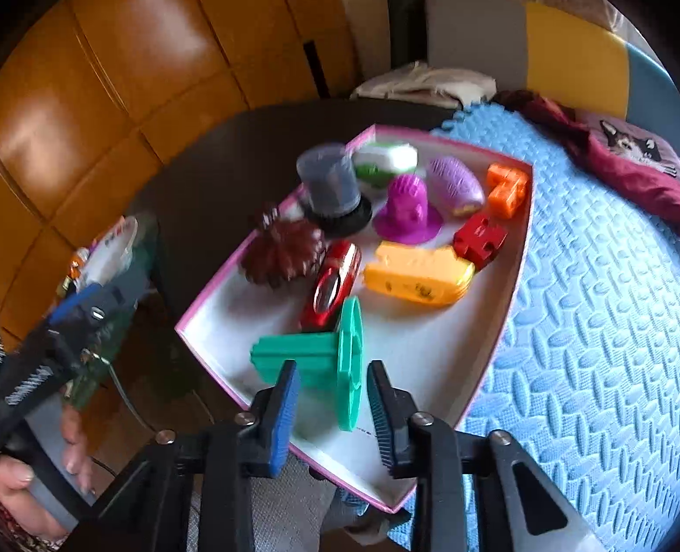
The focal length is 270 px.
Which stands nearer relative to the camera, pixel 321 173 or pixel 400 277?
pixel 400 277

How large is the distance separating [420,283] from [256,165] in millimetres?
369

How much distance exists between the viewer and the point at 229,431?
0.07 meters

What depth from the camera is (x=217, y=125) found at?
0.71 metres

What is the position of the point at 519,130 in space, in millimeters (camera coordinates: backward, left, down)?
(-294, -270, -225)

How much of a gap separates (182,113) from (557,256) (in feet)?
3.17

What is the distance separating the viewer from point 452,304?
0.17 metres

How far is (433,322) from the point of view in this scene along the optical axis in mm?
164

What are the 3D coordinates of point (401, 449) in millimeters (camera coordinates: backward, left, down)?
(-63, -18, 49)

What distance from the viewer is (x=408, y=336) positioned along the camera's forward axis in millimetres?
164

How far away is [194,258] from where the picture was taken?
311 millimetres

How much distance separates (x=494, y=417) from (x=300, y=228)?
0.603ft

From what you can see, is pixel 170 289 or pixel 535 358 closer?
pixel 535 358

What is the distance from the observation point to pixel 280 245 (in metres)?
0.18

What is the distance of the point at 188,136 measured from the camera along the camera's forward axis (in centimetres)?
68.9

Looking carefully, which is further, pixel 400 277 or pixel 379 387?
pixel 400 277

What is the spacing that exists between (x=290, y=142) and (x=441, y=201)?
1.068 ft
